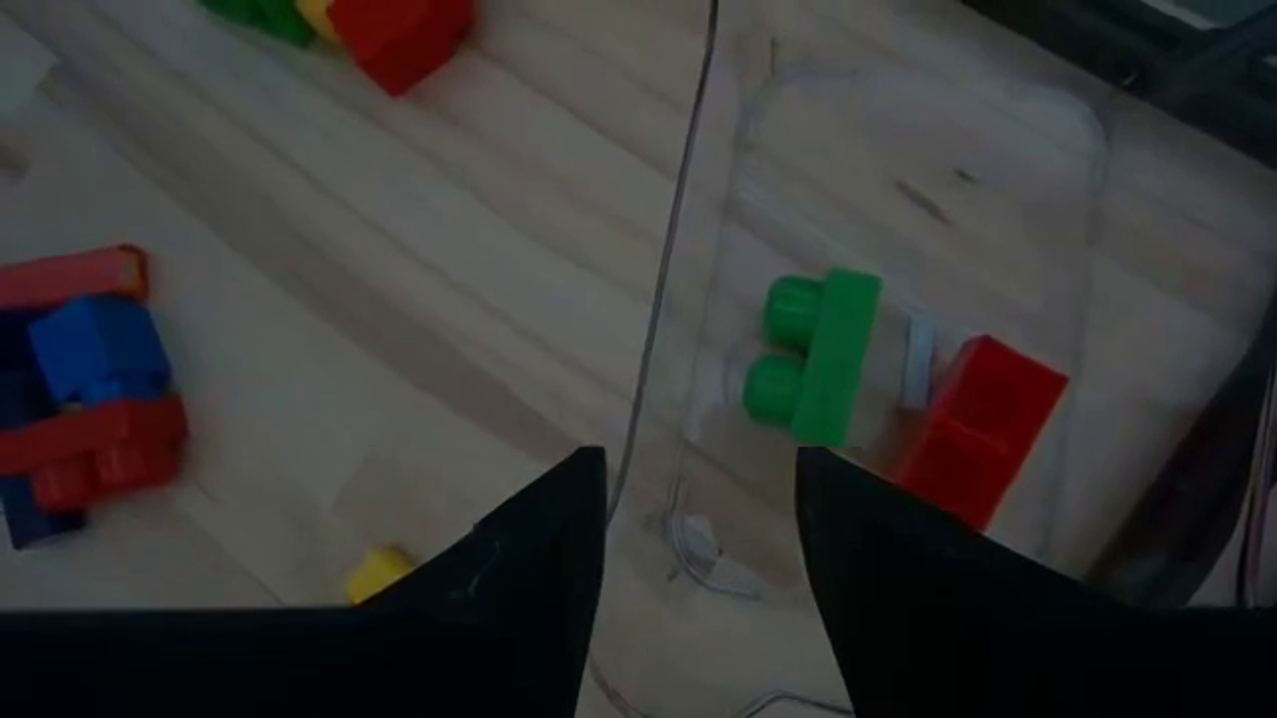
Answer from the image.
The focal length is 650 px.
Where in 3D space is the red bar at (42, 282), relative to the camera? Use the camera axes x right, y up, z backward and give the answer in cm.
(-28.9, 3.9, -30.9)

